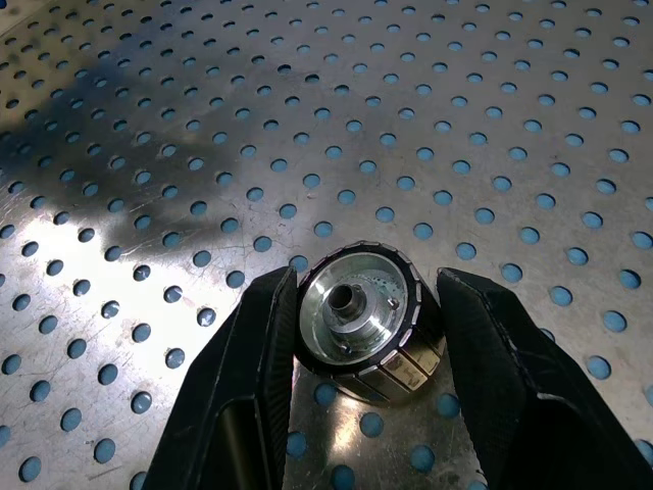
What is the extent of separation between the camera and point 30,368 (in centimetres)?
12.6

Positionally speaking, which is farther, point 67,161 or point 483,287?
point 67,161

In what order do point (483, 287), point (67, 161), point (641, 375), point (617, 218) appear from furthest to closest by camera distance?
point (67, 161), point (617, 218), point (641, 375), point (483, 287)

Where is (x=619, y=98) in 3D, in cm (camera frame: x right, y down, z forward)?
(11.6, -5.7, 15.2)

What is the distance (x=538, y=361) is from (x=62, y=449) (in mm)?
127

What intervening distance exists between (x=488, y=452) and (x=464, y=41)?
170 millimetres

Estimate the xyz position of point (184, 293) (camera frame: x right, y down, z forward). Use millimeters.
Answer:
(-45, 16, 135)

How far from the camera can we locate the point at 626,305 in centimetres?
11.5

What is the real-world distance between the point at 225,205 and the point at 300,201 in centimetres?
2.8

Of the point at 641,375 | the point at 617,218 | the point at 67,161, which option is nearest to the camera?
the point at 641,375

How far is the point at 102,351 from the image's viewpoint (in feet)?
0.420

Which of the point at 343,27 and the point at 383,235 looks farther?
the point at 343,27

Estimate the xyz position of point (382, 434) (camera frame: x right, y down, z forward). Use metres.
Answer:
(0.017, 0.050, 0.106)

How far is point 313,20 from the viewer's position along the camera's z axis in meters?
0.198

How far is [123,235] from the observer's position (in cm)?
14.6

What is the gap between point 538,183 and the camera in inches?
5.43

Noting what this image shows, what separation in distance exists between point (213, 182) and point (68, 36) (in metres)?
0.146

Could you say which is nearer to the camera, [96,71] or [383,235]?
[383,235]

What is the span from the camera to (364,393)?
97 millimetres

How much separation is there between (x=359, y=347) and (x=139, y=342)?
7.6cm

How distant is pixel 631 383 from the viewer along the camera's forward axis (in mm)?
105

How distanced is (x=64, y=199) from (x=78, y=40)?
111 mm

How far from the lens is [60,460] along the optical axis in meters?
0.113
